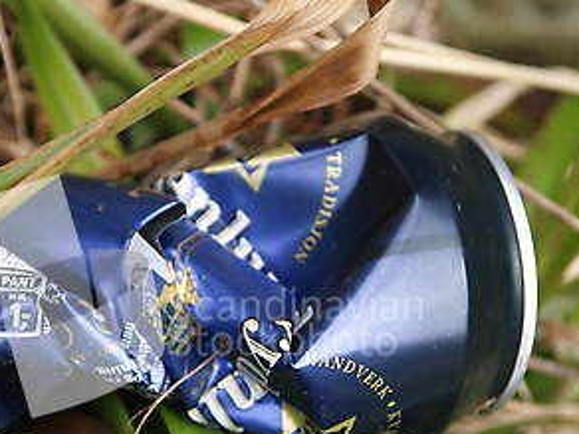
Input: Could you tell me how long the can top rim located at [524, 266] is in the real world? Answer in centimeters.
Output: approx. 5.4 centimeters
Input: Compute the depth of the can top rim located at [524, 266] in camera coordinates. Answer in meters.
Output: approx. 0.203 meters
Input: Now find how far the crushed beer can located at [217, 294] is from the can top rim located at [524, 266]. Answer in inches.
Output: approx. 2.5 inches
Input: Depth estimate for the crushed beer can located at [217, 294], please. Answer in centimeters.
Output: approx. 20.2 centimeters
